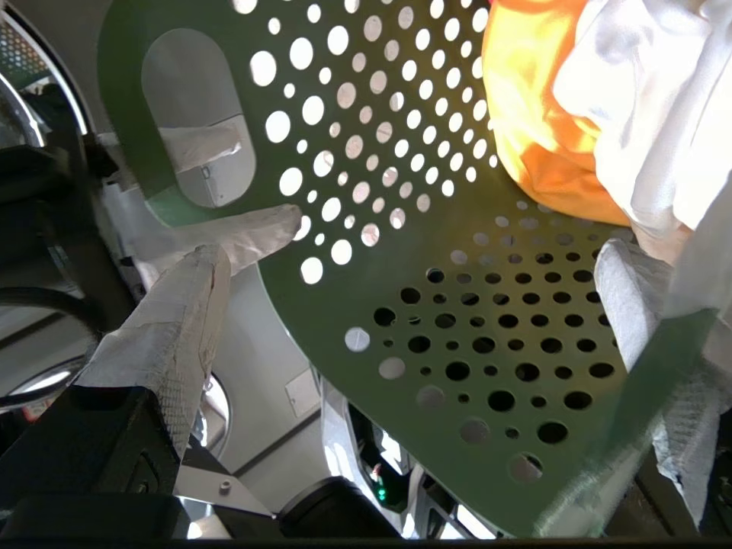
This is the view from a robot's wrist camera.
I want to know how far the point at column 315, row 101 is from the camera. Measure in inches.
13.0 in

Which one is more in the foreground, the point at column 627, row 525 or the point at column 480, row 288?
The point at column 627, row 525

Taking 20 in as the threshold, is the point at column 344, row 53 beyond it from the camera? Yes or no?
No

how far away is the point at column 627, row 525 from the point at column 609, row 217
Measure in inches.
9.7 in

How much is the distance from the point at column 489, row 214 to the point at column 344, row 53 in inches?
8.4 in

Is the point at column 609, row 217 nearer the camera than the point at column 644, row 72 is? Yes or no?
No

